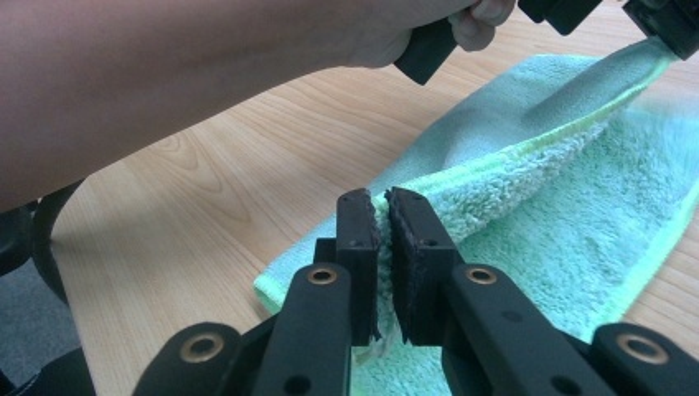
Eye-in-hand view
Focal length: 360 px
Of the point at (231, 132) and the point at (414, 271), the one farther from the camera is the point at (231, 132).
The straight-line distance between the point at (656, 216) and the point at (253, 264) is 202 millimetres.
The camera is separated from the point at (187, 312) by 175 millimetres.
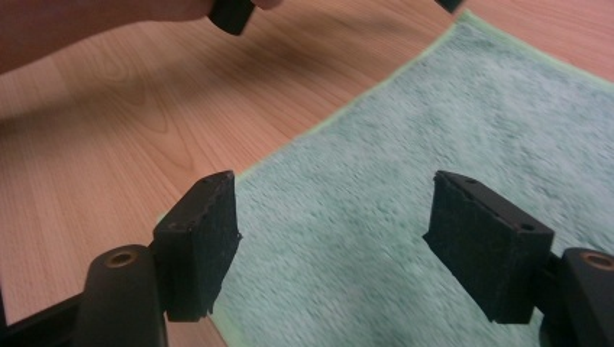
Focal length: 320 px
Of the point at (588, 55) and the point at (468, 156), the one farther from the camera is the point at (588, 55).
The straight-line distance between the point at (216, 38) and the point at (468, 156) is 218 millimetres.
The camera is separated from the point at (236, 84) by 223 millimetres.
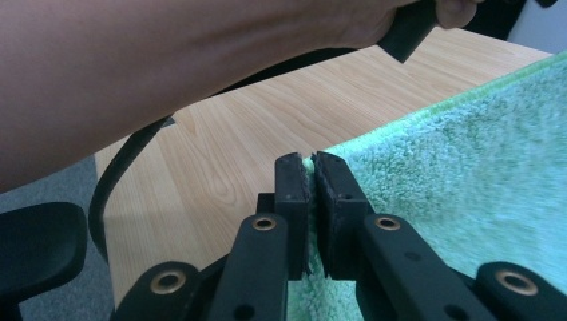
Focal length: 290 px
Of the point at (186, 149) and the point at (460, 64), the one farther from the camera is the point at (460, 64).
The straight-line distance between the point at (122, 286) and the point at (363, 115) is 276 millimetres.
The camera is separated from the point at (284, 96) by 370 millimetres.
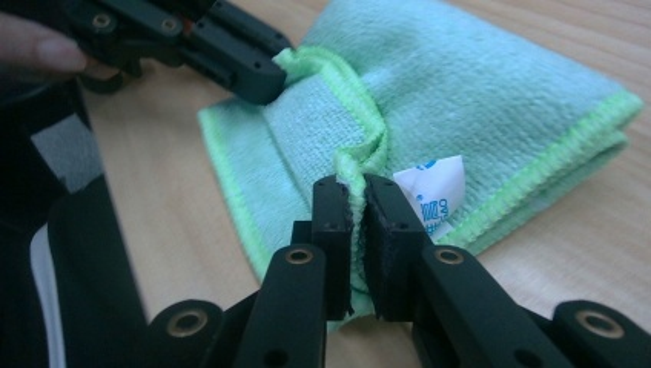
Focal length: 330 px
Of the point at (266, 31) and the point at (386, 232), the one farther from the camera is the point at (266, 31).
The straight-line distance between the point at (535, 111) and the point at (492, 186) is 21 millimetres.
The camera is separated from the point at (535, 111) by 80 millimetres.
